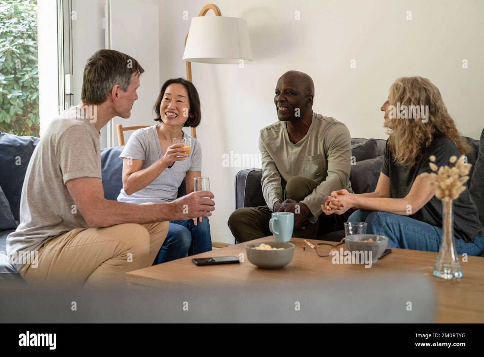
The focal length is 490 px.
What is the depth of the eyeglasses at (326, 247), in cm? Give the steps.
Edges: (303, 243), (344, 241)
Physical size across the view ≈ 13.5 cm
Size in the image = √((344 - 303)² + (243 - 241)²) = 41 px
Depth = focal length · physical size / size in the image = 490 · 13.5 / 41 = 161.3 cm
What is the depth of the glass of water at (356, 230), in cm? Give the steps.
Edges: (344, 229), (366, 227)
Physical size across the view ≈ 6.8 cm
Size in the image = √((366 - 344)² + (229 - 227)²) = 22 px
Depth = focal length · physical size / size in the image = 490 · 6.8 / 22 = 151.5 cm
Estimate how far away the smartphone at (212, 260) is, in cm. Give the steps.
Edges: (192, 262), (239, 259)
Physical size across the view ≈ 13.6 cm
Size in the image = √((239 - 192)² + (262 - 259)²) = 47 px
Depth = focal length · physical size / size in the image = 490 · 13.6 / 47 = 141.8 cm
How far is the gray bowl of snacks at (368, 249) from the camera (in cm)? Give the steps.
Edges: (344, 242), (388, 242)
Physical size across the view ≈ 12.4 cm
Size in the image = 388 - 344 = 44 px
Depth = focal length · physical size / size in the image = 490 · 12.4 / 44 = 138.1 cm
